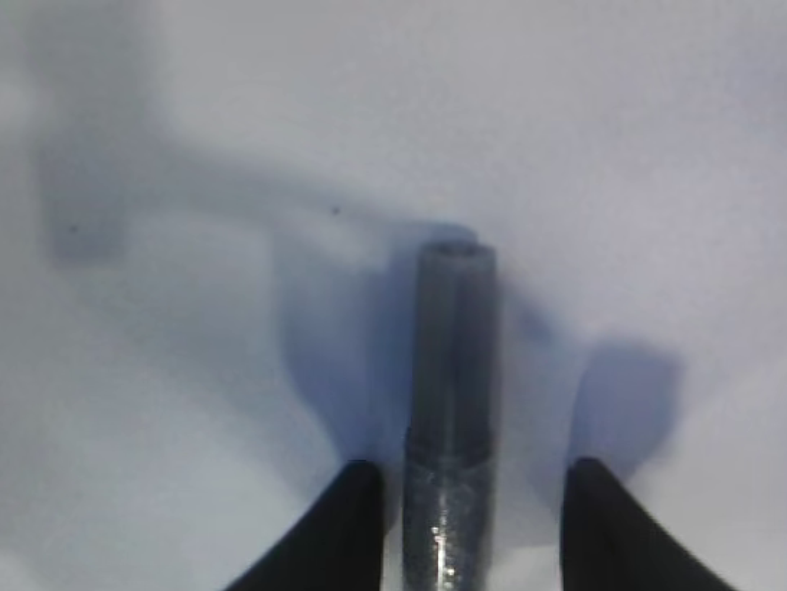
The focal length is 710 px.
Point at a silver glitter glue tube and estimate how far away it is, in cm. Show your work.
Location: (450, 438)
Opposite edges: (406, 465), (492, 467)
Apparent span = sqrt((492 - 406)**2 + (467 - 465)**2) = 86 px
True span ~ 1.4 cm
Depth = focal length * true span / apparent span = 710 * 1.4 / 86 = 11.6 cm
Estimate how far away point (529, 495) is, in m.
0.127
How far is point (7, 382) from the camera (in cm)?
11.2
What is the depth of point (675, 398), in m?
0.123
